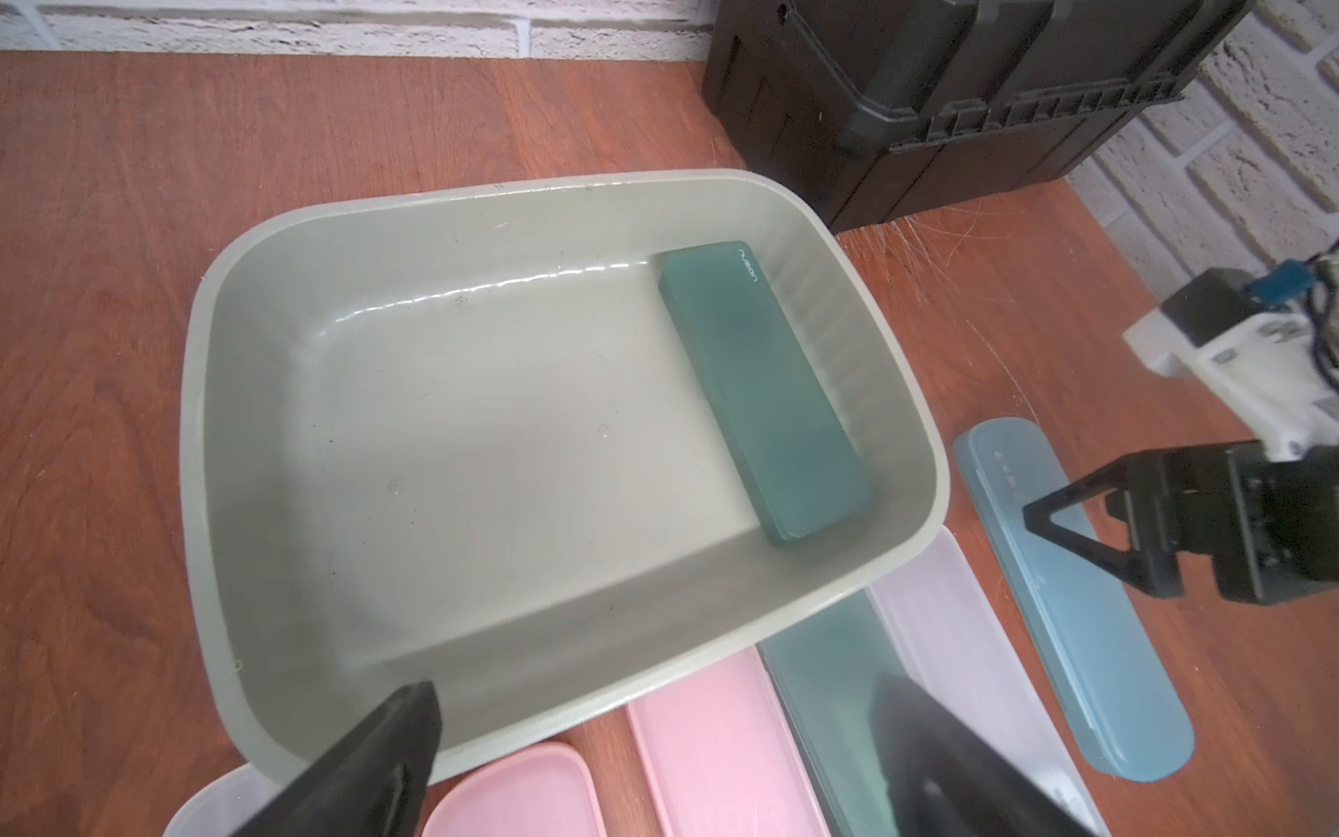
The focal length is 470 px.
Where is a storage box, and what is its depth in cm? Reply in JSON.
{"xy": [195, 406], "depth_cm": 19.4}
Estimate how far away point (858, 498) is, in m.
0.278
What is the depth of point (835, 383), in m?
0.315
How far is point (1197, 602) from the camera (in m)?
0.338
